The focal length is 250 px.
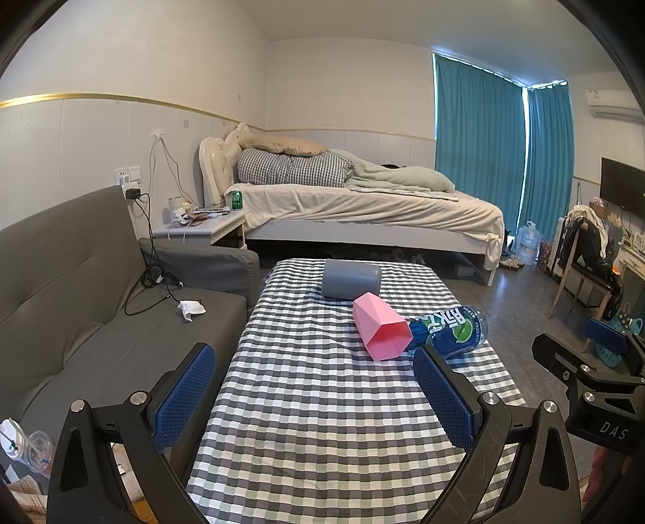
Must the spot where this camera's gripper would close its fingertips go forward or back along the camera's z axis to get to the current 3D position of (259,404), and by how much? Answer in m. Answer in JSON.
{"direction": "forward", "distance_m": 0.118}

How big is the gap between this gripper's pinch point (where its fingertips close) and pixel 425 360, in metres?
0.060

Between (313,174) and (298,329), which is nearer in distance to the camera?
(298,329)

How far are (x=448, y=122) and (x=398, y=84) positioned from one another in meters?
0.805

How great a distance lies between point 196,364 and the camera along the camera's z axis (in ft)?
0.293

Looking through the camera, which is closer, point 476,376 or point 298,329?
point 476,376

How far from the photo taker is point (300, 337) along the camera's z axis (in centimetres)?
36.4

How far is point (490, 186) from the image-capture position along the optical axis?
2.647m

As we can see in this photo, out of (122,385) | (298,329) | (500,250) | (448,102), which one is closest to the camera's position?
(298,329)

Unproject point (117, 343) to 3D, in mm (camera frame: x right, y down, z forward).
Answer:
(-603, 209, 567)

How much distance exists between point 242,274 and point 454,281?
1532 mm

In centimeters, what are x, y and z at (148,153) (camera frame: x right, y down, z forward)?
(-85.3, -63.1, 96.4)

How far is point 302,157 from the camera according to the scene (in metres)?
1.699

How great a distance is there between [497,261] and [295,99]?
9.142 feet

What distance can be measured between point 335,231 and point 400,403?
1362 millimetres

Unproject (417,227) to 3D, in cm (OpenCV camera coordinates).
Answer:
(67.0, -30.7, 147.4)

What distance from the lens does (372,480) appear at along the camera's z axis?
0.165 m

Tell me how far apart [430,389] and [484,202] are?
6.433 ft

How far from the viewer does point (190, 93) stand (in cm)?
116.3

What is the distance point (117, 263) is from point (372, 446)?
0.989 metres

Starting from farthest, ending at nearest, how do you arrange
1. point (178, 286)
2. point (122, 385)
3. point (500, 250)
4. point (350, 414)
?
1. point (500, 250)
2. point (178, 286)
3. point (122, 385)
4. point (350, 414)

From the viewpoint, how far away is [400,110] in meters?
2.438

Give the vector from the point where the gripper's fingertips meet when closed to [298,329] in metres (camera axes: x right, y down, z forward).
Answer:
(-0.022, 0.050, 0.251)

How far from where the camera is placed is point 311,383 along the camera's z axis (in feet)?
0.924

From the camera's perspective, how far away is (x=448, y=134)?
2470 mm

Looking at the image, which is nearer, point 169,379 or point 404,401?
point 169,379

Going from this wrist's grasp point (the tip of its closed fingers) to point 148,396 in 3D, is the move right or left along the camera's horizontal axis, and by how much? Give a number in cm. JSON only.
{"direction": "left", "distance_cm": 5.6}
